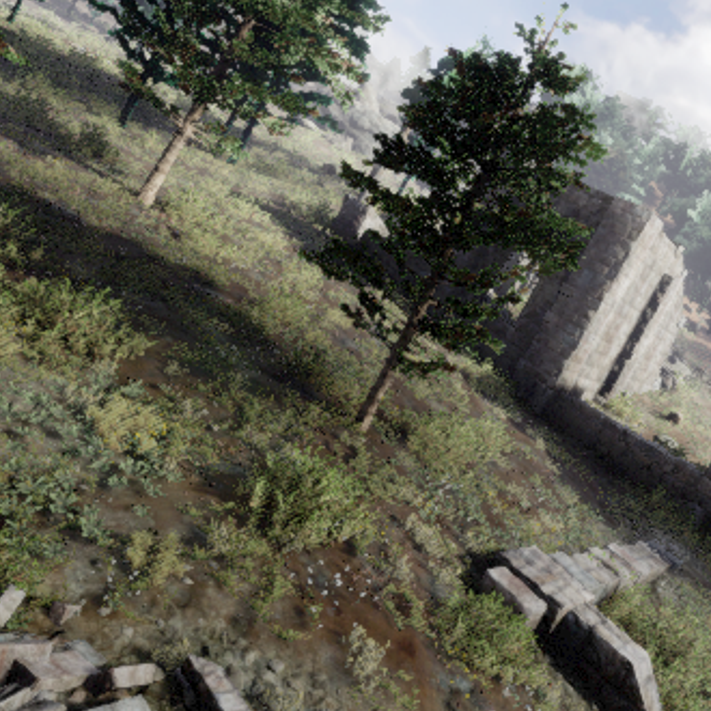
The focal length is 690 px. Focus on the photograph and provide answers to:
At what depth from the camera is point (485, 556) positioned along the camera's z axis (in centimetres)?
1135

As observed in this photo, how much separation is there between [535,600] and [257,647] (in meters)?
4.39

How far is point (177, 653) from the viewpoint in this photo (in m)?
6.91

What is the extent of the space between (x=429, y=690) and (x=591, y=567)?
212 inches

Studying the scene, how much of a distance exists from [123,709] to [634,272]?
60.1 feet

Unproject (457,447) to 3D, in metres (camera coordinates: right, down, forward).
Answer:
(2.15, 1.82, 13.96)

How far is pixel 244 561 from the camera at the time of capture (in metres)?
8.40

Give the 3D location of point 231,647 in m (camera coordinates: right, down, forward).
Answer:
(-1.15, 2.85, 7.29)

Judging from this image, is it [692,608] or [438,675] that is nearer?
[438,675]

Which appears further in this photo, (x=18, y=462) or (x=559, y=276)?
(x=559, y=276)

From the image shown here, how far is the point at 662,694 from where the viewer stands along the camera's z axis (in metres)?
10.2

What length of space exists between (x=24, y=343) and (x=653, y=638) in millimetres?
11130

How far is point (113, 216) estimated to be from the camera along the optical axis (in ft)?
55.8

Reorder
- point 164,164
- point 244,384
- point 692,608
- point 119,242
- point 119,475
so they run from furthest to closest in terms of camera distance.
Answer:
point 164,164 > point 119,242 > point 692,608 > point 244,384 > point 119,475

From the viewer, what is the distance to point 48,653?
610 centimetres

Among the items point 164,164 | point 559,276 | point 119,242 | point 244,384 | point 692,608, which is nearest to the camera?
point 244,384

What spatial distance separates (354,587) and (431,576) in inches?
58.2

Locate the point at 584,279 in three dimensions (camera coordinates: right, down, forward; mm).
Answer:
(6957, -2323, 19837)

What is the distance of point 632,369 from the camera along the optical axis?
24496 mm

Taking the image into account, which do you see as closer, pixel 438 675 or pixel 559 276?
pixel 438 675

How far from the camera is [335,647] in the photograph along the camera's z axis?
25.6ft

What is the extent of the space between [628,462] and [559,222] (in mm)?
10412

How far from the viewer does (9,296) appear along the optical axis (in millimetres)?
10327
